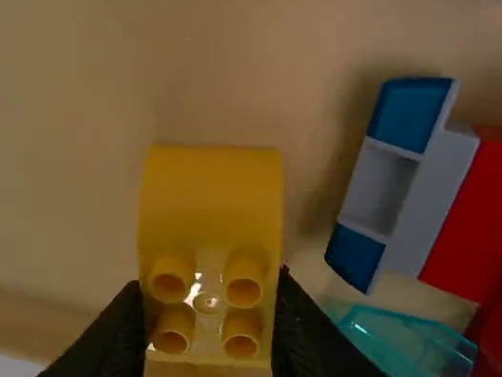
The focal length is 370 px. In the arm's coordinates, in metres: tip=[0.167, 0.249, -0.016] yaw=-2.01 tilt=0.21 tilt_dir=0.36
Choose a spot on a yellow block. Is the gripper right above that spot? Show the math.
Yellow block: pixel (210, 197)
Going straight down, the gripper lands at: (208, 296)
Gap right in the image ≈ 0.001 m
Gap up in the image ≈ 0.029 m
Image right, in the arm's axes = (cos(yaw), sin(yaw)) = (cos(-2.01), sin(-2.01)) = (-0.425, -0.905)
Image up, in the arm's axes = (-sin(yaw), cos(yaw)) = (0.905, -0.425)
Move = gap right × image right + gap up × image up = 0.001 × (-0.425, -0.905) + 0.029 × (0.905, -0.425) = (0.026, -0.013) m
New position = tip + move = (0.167, 0.249) + (0.026, -0.013) = (0.193, 0.236) m
Length of the move = √(0.026² + (-0.013)²) = 0.029 m
Lined up (within 0.02 m)? 0.029 ≥ 0.02, so no
